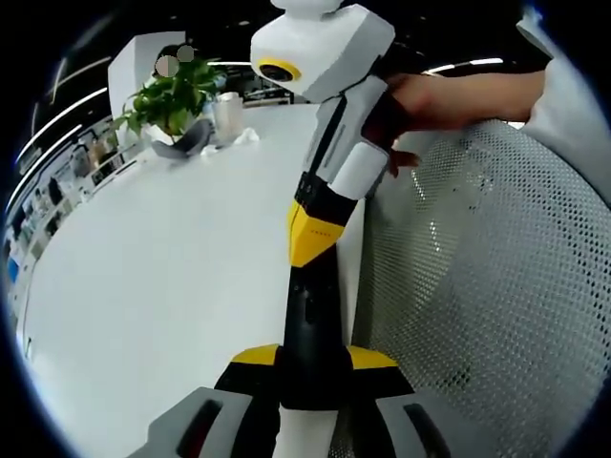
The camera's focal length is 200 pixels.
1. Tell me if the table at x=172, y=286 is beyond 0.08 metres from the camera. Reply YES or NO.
YES.
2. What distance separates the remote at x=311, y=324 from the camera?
0.109 metres.
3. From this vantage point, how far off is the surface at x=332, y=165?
0.095 metres.
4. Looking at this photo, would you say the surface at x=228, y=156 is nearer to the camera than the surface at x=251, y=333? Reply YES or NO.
NO.
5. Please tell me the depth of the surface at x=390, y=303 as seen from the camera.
0.156 metres.
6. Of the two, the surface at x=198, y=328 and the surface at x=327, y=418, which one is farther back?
The surface at x=198, y=328.
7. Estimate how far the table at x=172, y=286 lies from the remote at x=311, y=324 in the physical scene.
0.141 metres.
